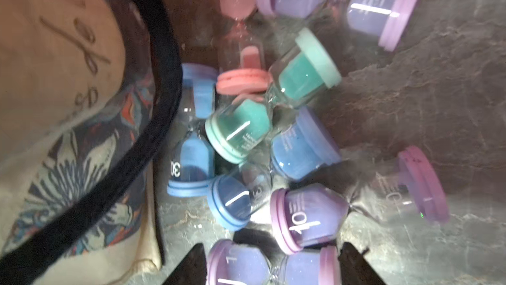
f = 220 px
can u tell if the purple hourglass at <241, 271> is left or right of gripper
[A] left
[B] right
[A] left
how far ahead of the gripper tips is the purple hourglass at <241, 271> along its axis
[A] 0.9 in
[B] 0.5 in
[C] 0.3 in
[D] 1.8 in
[D] 1.8 in
